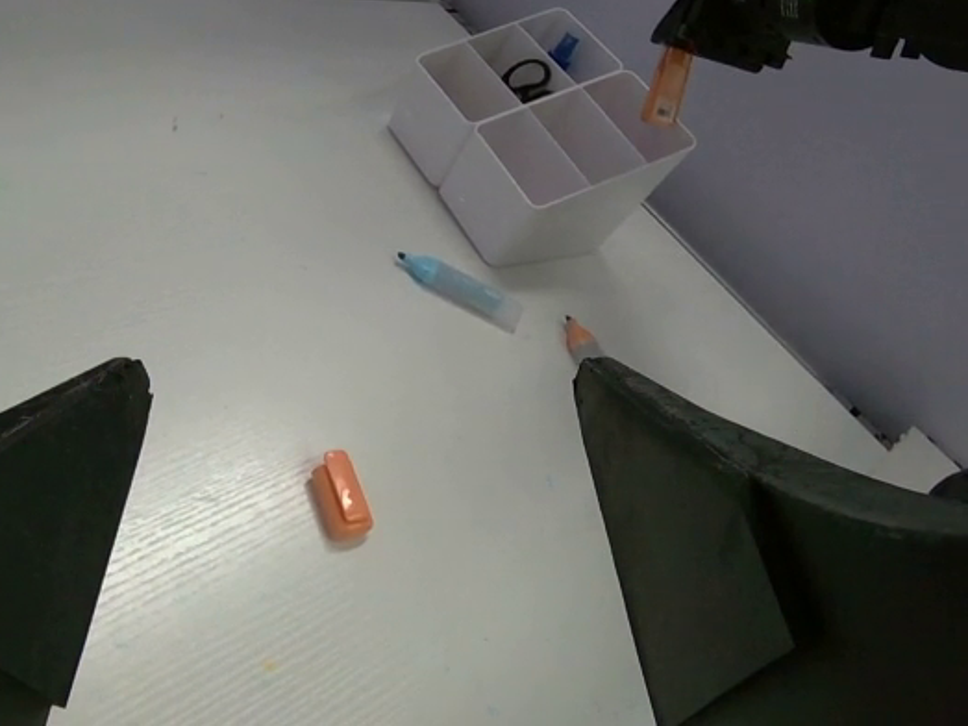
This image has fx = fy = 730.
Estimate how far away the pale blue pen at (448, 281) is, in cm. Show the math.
Physical span ~ 10.4 cm
Endpoints: (398, 255), (519, 319)
Span in pixels = sqrt((519 - 398)**2 + (319 - 255)**2) = 137 px
Distance from the camera = focal length * physical span / span in pixels = 730 * 10.4 / 137 = 55.4 cm
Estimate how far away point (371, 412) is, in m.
0.440
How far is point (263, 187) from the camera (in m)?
0.539
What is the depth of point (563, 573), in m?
0.418
